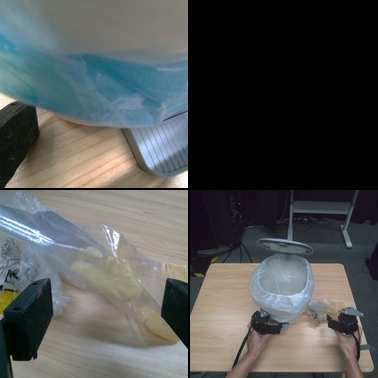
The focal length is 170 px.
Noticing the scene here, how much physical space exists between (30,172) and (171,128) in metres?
0.078

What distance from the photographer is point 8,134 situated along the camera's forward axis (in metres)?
0.065

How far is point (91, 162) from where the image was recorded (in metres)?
0.095

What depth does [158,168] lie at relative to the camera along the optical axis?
7.9 cm

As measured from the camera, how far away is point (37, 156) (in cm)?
9.4

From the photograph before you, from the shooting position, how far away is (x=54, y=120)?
0.105 meters

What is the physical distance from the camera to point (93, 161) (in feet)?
0.311

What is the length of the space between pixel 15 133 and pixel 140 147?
0.185 feet

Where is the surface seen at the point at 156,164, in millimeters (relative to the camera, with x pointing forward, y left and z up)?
(79, -30, -33)

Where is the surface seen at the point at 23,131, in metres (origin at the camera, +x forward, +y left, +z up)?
(0.075, 0.030, -0.016)

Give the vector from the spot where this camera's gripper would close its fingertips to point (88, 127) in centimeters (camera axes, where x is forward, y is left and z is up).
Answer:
(-0.9, 1.8, -1.3)

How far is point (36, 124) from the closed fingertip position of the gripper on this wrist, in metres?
0.051

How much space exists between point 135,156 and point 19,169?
6.3cm

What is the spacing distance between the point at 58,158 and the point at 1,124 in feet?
0.140

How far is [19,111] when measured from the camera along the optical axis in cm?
7.3

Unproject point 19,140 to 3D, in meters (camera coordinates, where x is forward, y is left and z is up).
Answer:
(0.071, 0.031, -0.019)

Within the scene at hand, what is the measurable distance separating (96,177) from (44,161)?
0.029 m

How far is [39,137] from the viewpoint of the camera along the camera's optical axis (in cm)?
9.9

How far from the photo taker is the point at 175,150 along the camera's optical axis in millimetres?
83
